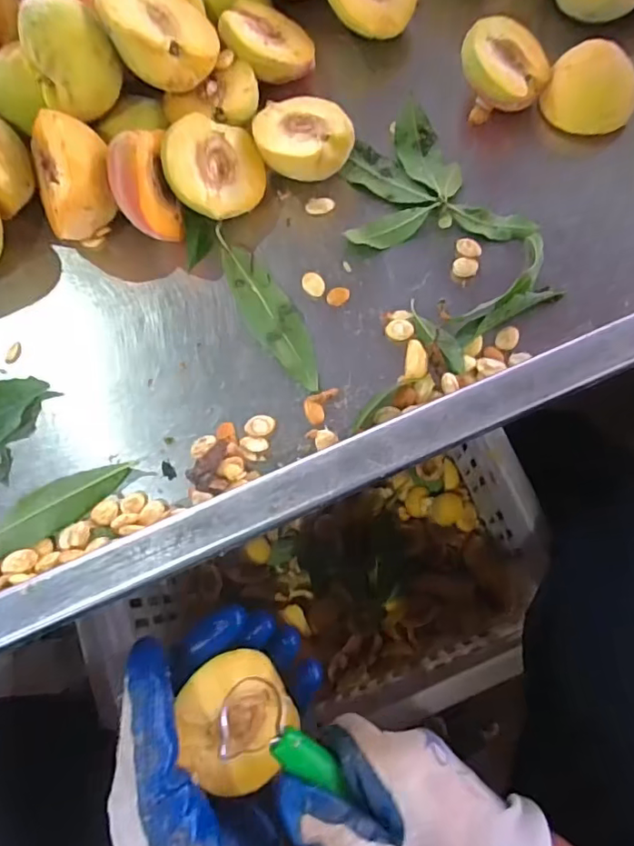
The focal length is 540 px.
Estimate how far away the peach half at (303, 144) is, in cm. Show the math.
Edges: (251, 135), (355, 135)
Physical size ~ 6.5 cm
Apparent size = 355 - 251 = 104 px
Depth = focal length * physical size / apparent size = 540 * 6.5 / 104 = 33.8 cm
